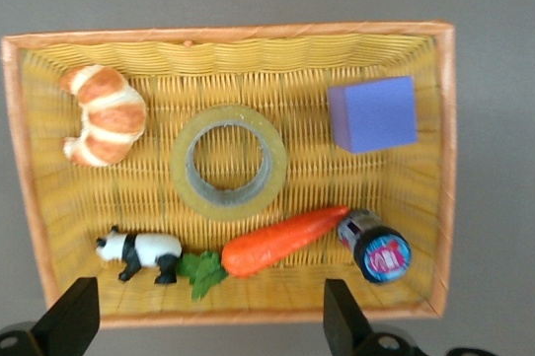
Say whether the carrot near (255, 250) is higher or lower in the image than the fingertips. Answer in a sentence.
In the image, the carrot near (255, 250) appears higher than the fingertips.
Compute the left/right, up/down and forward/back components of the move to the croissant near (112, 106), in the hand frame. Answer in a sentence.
The fingertips need to go 103 mm to the left, 92 mm up and 194 mm forward.
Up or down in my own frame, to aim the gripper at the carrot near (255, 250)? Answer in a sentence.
For pointing at the carrot near (255, 250), the required vertical shift in the tool frame is down.
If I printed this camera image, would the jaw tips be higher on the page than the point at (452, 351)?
Yes.
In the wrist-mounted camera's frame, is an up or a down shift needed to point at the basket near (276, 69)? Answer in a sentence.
The gripper should go up.
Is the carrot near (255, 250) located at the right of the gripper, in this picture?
Yes.
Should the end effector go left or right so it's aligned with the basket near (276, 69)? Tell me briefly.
Looks like right.
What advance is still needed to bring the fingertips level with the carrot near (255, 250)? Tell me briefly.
225 mm or so.
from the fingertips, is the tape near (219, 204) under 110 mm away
No.
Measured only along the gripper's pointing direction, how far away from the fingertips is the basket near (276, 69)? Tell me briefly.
Roughly 235 mm ahead of the tips.
